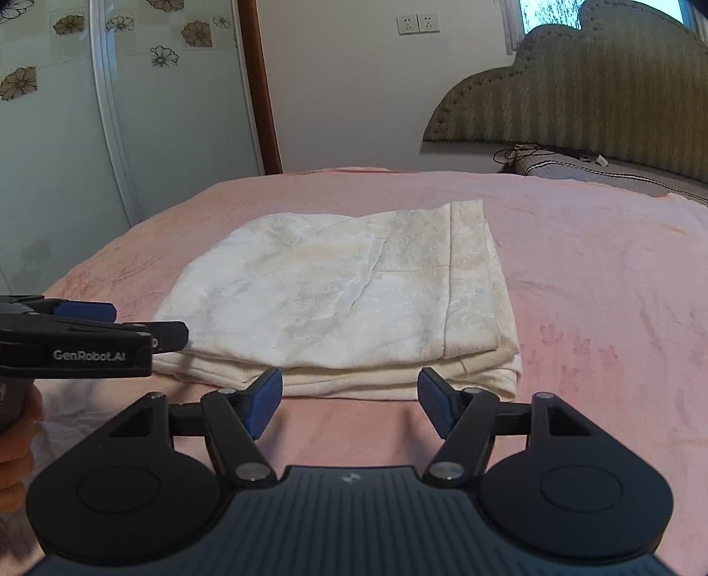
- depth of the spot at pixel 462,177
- 59.7 cm
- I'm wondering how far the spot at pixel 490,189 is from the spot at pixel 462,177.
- 9.5 cm
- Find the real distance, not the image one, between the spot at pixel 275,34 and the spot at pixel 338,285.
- 161.1 cm
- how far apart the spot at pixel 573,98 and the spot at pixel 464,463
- 146.8 cm
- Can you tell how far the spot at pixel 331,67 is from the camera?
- 123.6 cm
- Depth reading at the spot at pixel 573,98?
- 92.2 cm
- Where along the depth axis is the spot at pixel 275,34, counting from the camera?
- 119.7 cm
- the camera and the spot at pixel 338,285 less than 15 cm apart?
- no
